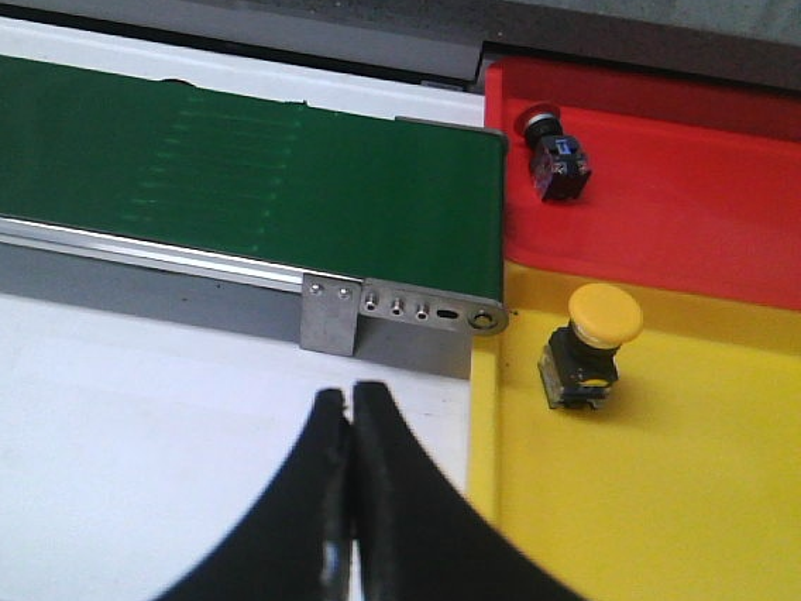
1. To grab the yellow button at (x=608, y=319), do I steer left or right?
right
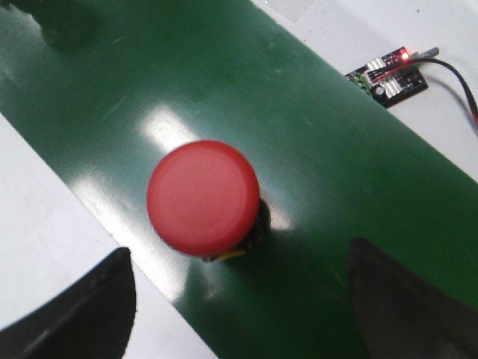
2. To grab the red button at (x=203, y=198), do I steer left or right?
left
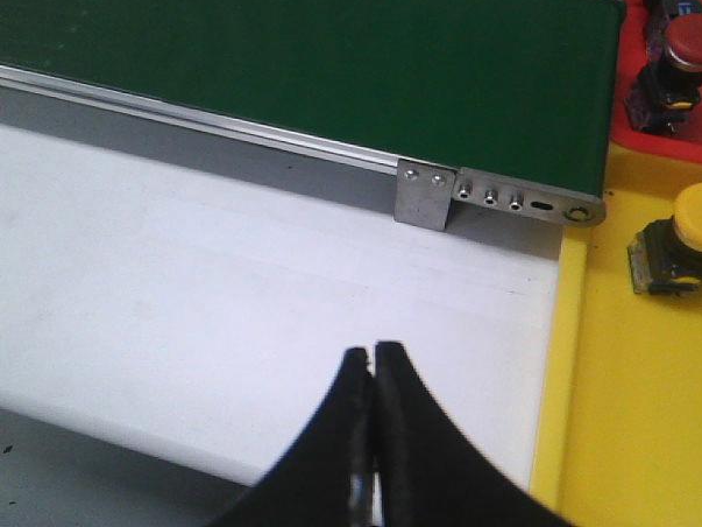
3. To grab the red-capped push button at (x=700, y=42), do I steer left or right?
right
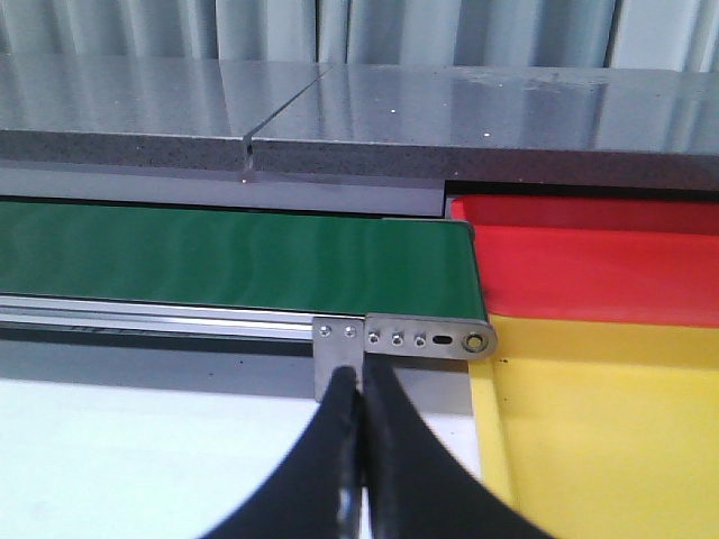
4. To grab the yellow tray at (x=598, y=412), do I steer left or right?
right
